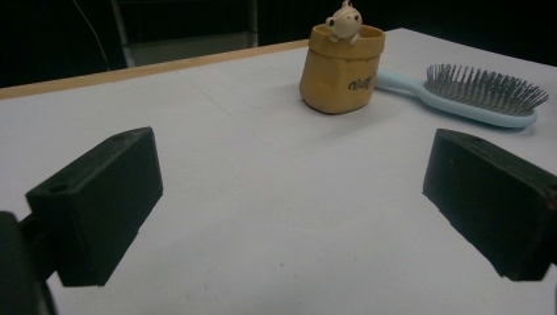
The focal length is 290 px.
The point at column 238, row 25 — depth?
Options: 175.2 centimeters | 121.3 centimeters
175.2 centimeters
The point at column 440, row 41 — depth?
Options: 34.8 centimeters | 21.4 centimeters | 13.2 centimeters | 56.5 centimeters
56.5 centimeters
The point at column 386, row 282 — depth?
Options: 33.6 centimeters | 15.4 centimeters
15.4 centimeters
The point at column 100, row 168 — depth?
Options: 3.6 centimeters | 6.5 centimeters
6.5 centimeters
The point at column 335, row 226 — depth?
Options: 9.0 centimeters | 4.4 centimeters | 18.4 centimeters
18.4 centimeters
